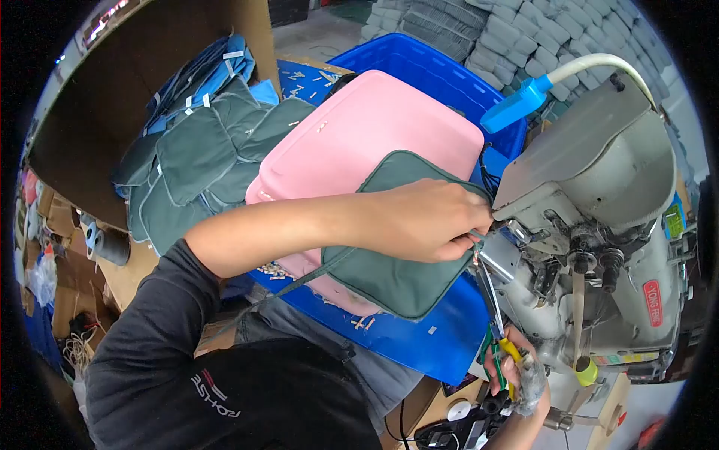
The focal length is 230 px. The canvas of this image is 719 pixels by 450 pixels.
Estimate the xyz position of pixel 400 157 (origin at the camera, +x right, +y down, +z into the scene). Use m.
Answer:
(0.049, -0.108, 0.311)

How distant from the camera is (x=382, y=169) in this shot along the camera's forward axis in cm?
29.9

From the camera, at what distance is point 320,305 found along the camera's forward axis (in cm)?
38.4

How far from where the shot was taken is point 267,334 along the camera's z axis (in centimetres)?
40.9

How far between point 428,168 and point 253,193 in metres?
0.25

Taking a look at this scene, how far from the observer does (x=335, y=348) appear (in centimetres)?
43.5

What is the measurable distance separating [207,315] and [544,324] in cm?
48.2

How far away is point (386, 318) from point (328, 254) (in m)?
0.18

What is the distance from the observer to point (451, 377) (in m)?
0.36

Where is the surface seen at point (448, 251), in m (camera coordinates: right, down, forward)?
(0.083, 0.017, 0.220)

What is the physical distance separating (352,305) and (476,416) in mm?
678

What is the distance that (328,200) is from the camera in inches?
8.10

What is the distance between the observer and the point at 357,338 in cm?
37.2

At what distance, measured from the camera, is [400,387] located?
457 mm

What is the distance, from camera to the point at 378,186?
286 millimetres

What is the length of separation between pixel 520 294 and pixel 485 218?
0.16 meters

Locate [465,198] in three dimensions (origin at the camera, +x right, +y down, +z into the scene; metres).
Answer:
(0.088, -0.031, 0.189)

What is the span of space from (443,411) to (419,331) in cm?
47.5
